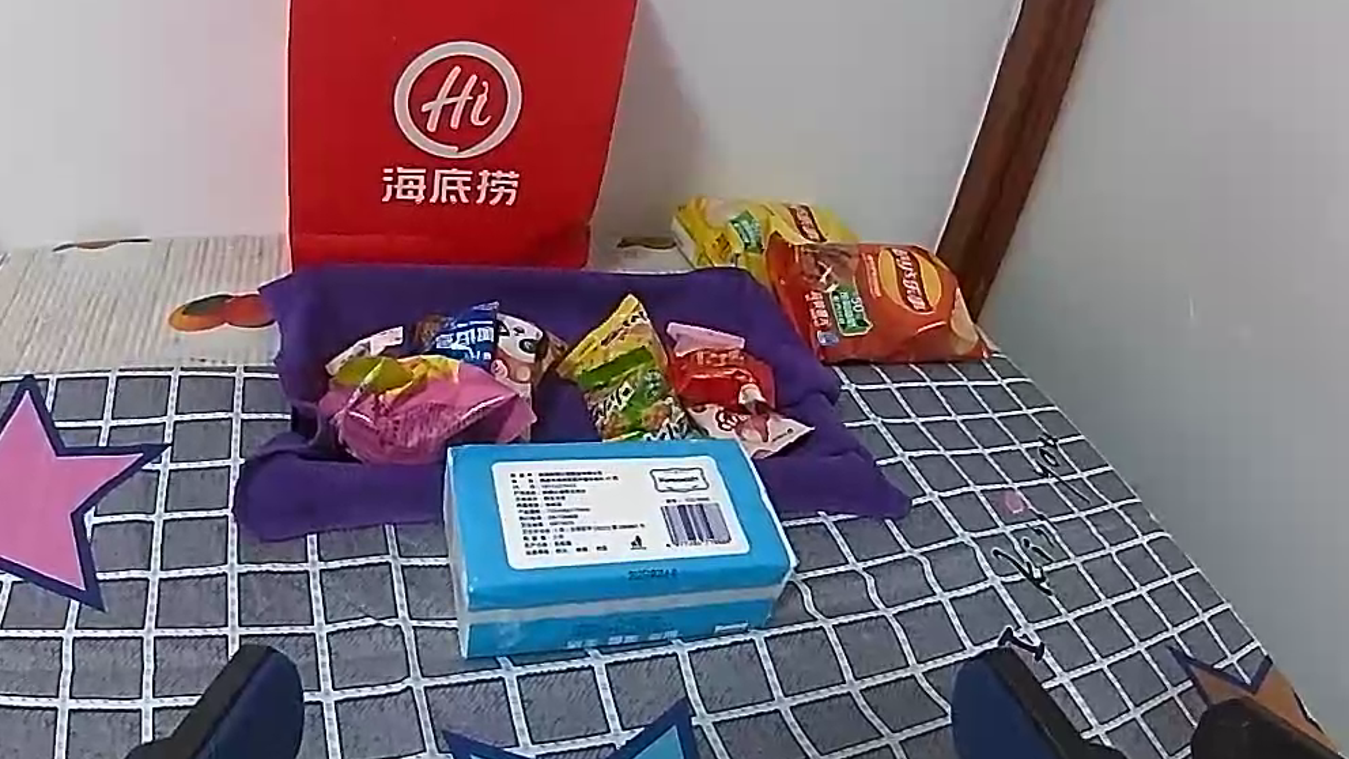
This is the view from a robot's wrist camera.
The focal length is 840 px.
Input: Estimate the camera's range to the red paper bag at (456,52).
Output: roughly 490 mm
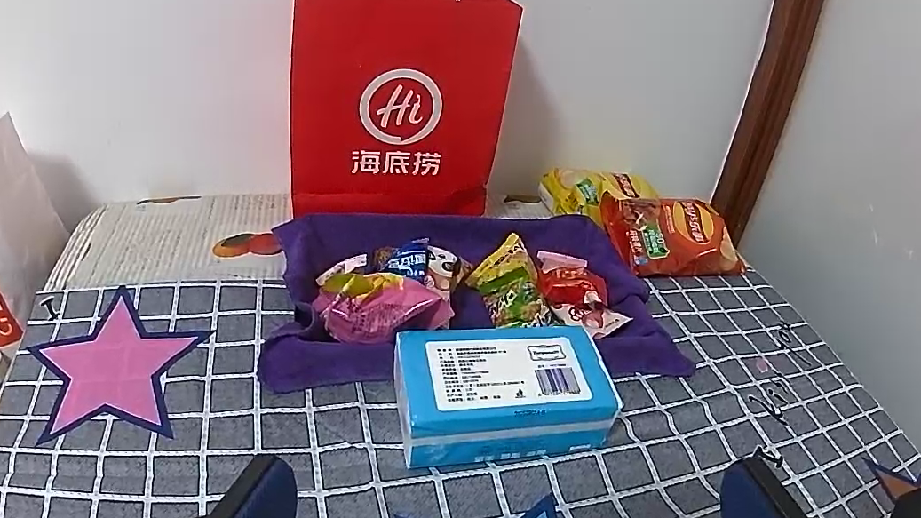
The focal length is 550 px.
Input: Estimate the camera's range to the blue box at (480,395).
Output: roughly 371 mm
